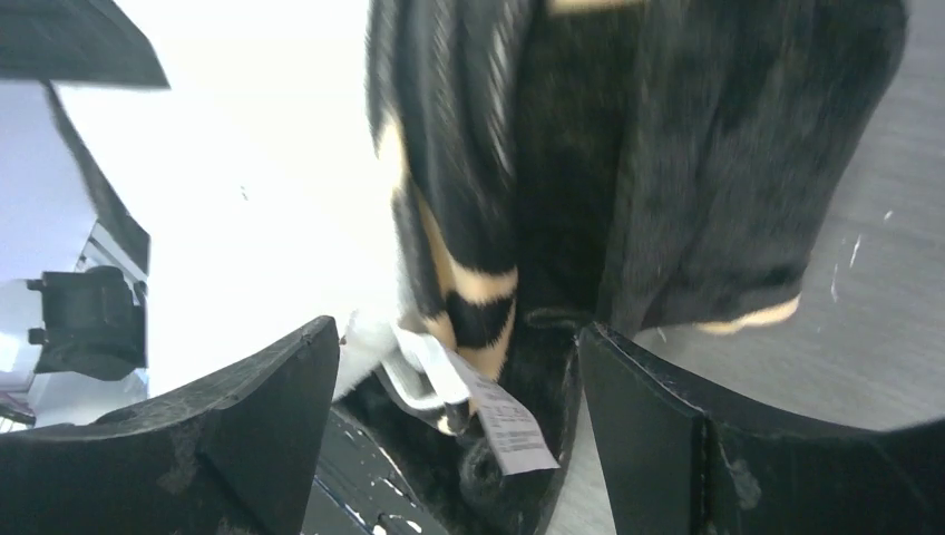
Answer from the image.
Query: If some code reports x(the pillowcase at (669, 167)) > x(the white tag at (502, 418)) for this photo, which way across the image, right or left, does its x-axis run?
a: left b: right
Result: b
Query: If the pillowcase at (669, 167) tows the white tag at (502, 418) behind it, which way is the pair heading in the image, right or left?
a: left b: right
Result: b
